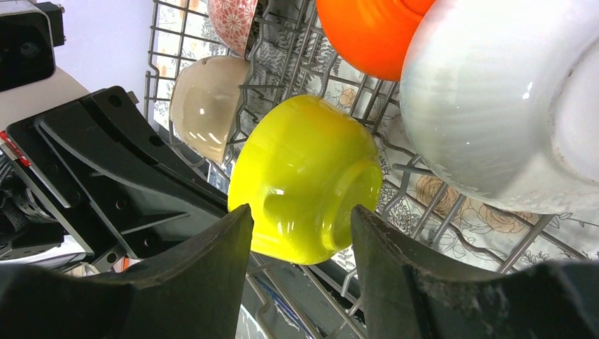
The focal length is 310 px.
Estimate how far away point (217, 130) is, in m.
0.288
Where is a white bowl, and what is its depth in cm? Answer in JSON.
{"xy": [500, 87], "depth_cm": 9.9}
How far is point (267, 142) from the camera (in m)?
0.157
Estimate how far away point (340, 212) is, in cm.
15.8
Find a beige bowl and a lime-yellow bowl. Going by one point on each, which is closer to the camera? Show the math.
Beige bowl: at (206, 93), depth ≈ 28.5 cm
Lime-yellow bowl: at (306, 173), depth ≈ 15.0 cm
Compare the depths: 15.0 < 28.5
Closer to the camera: lime-yellow bowl
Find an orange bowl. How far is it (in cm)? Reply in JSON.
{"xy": [369, 26], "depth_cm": 15.8}
